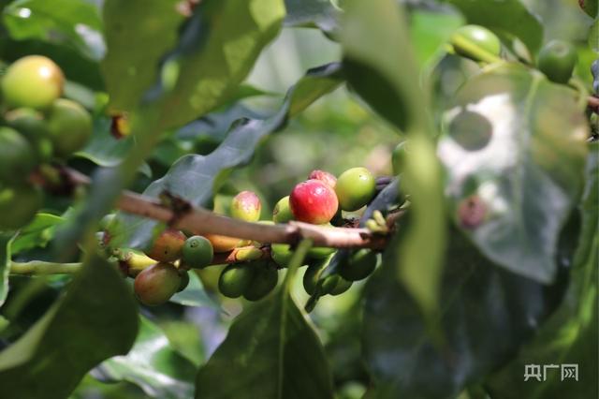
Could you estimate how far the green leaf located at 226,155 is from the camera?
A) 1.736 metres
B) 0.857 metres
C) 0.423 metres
C
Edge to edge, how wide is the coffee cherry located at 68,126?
0.012 metres
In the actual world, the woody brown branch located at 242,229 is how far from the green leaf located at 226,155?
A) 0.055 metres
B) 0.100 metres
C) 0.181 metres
A
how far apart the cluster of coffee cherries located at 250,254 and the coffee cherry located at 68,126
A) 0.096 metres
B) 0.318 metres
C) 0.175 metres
A
